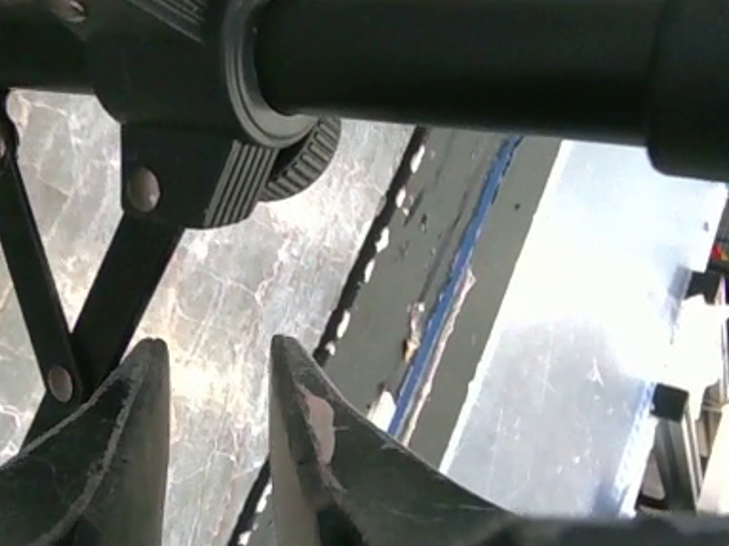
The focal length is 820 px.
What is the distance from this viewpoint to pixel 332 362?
27.1cm

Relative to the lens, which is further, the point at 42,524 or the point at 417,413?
the point at 417,413

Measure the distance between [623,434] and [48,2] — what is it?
0.633 meters

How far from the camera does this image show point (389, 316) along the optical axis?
30.0 cm

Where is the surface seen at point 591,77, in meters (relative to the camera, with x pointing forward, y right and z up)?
(0.093, 0.024, 0.021)

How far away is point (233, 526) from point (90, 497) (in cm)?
16.8

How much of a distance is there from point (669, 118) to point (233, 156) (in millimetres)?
53

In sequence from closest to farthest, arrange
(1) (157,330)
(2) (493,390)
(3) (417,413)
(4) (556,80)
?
(4) (556,80)
(1) (157,330)
(3) (417,413)
(2) (493,390)

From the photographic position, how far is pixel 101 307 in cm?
12.6

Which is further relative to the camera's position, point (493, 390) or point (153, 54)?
point (493, 390)

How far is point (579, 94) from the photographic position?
3.70 inches

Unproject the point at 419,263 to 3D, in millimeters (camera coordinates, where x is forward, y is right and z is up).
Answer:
(313, 19, 4)

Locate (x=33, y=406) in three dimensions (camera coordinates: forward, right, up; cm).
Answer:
(16.5, -6.9, -2.8)

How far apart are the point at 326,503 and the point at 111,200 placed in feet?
0.380

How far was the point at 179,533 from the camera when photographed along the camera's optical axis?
0.217 metres

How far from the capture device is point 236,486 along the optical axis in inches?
9.28

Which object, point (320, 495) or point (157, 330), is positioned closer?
point (320, 495)

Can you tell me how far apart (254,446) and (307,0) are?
16.0 cm

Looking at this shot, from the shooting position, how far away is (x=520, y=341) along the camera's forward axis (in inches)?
16.62

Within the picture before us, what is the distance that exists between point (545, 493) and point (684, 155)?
44.7cm

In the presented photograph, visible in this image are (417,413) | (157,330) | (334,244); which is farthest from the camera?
(417,413)

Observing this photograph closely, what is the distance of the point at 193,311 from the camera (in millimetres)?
205

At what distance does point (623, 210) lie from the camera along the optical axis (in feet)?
1.796
